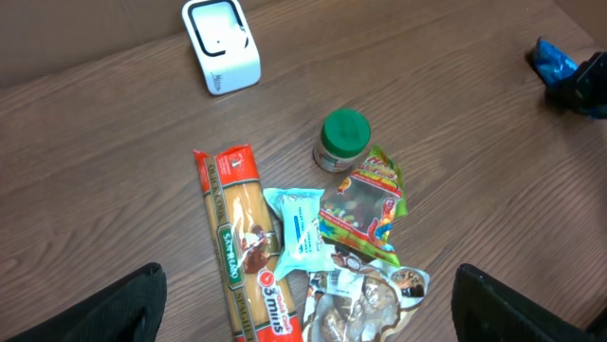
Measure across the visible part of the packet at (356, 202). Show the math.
Physical size: about 11.2 cm
Edges: (324, 198), (406, 209)
Apparent size = sqrt((406 - 324)^2 + (209 - 198)^2) = 83 px
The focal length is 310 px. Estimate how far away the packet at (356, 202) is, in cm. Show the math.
Depth = focal length * physical size / apparent size = 310 * 11.2 / 83 = 41.8 cm
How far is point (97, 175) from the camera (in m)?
0.431
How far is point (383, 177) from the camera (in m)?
0.430
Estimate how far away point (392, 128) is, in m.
0.531
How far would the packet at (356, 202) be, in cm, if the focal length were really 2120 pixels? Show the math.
Depth = focal length * physical size / apparent size = 2120 * 11.2 / 83 = 286.1 cm
